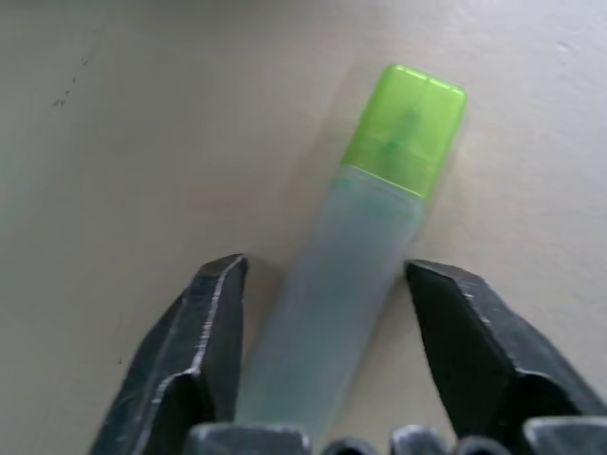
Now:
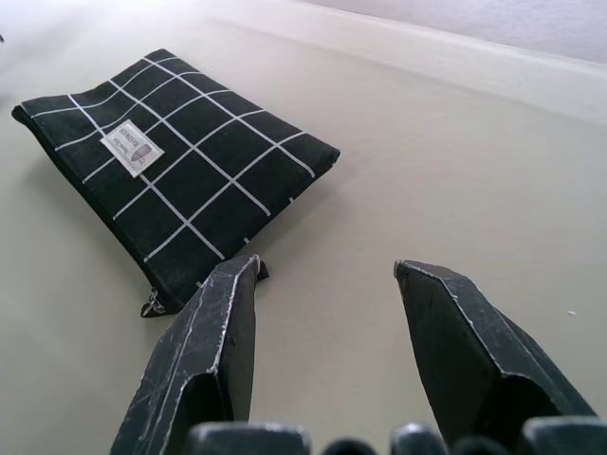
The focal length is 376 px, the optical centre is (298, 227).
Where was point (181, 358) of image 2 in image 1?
on the gripper
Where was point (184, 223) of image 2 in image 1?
moved
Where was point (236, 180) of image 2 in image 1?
moved
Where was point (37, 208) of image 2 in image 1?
out of view
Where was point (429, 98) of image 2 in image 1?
out of view
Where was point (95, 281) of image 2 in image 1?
out of view
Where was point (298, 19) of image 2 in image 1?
out of view
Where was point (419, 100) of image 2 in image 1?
out of view
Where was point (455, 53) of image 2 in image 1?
out of view
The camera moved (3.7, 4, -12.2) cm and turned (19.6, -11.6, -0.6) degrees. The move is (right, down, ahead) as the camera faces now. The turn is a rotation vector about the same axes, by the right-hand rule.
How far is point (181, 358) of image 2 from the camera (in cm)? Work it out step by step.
In image 1: it moves with the camera, so can't triangulate
Estimated depth ≈ 5.9 cm
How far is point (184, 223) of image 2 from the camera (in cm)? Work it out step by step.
In image 1: it moved, so can't triangulate
Estimated depth ≈ 21.3 cm
